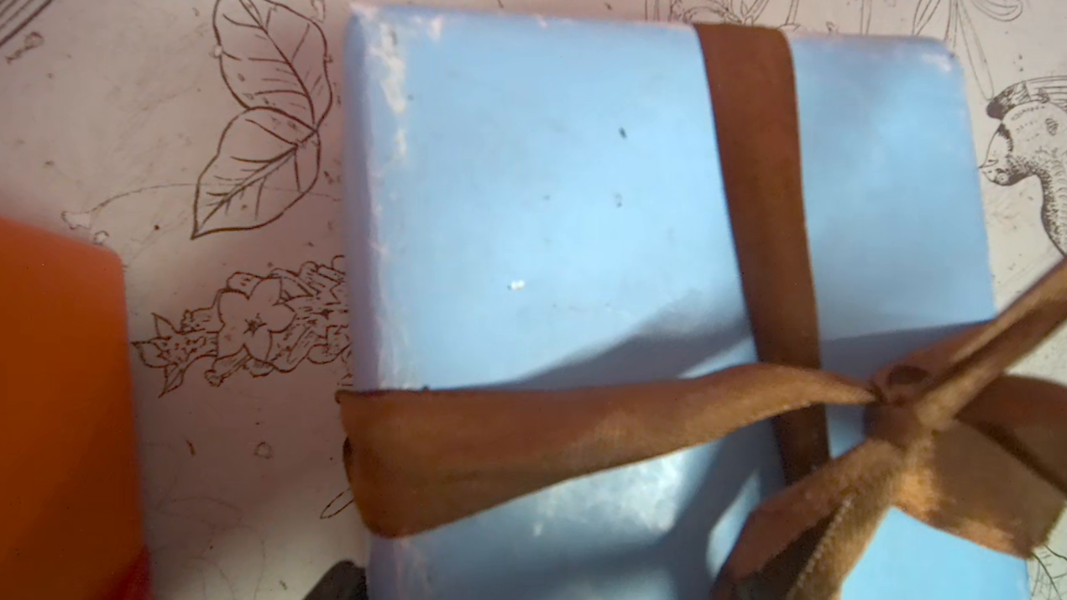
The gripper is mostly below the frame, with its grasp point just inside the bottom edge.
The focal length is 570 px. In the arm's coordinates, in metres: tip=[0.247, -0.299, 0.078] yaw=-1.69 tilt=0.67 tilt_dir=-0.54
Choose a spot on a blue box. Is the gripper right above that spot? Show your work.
Blue box: pixel (532, 204)
Where the gripper would land: (546, 596)
Error right in the image ≈ -0.006 m
Error up in the image ≈ 0.061 m
Image right, in the arm's axes = (cos(yaw), sin(yaw)) = (cos(-1.69), sin(-1.69)) = (-0.119, -0.993)
Image up, in the arm's axes = (-sin(yaw), cos(yaw)) = (0.993, -0.119)
Move = error right × image right + error up × image up = -0.006 × (-0.119, -0.993) + 0.061 × (0.993, -0.119) = (0.061, -0.001) m
Goal = tip + move = (0.247, -0.299) + (0.061, -0.001) = (0.308, -0.300) m
Length of the move = √(0.061² + (-0.001)²) = 0.061 m
Lined up (within 0.02 m)? 0.061 ≥ 0.02, so no
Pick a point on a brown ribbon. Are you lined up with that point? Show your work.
Brown ribbon: pixel (750, 132)
Where the gripper would land: (546, 596)
Error right in the image ≈ 0.036 m
Error up in the image ≈ 0.077 m
Image right, in the arm's axes = (cos(yaw), sin(yaw)) = (cos(-1.69), sin(-1.69)) = (-0.119, -0.993)
Image up, in the arm's axes = (-sin(yaw), cos(yaw)) = (0.993, -0.119)
Move = error right × image right + error up × image up = 0.036 × (-0.119, -0.993) + 0.077 × (0.993, -0.119) = (0.072, -0.045) m
Goal = tip + move = (0.247, -0.299) + (0.072, -0.045) = (0.319, -0.344) m
Length of the move = √(0.072² + (-0.045)²) = 0.085 m
Lined up (within 0.02 m)? 0.085 ≥ 0.02, so no
